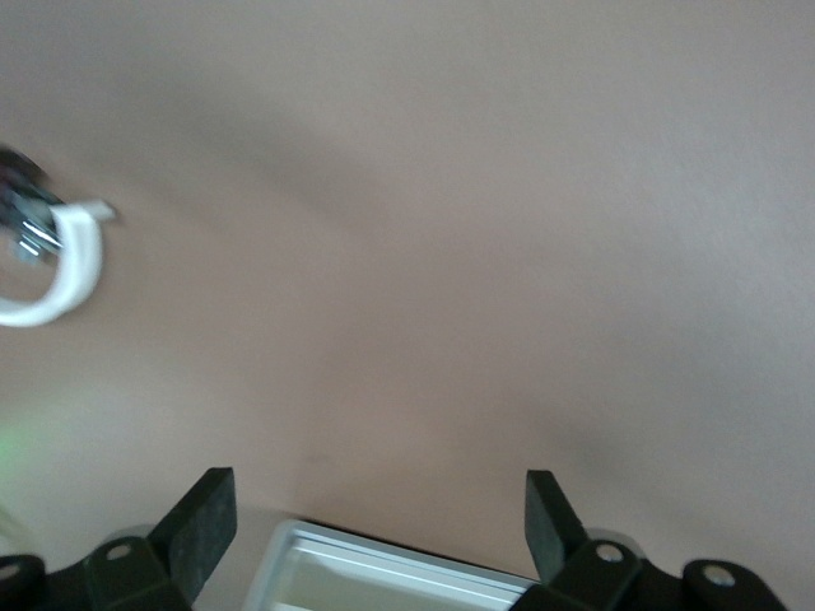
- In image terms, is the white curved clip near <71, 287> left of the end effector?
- yes
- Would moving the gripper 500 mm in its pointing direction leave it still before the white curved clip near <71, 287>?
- no
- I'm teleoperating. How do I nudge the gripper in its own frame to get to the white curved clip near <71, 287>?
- left 254 mm, then up 62 mm, then forward 222 mm
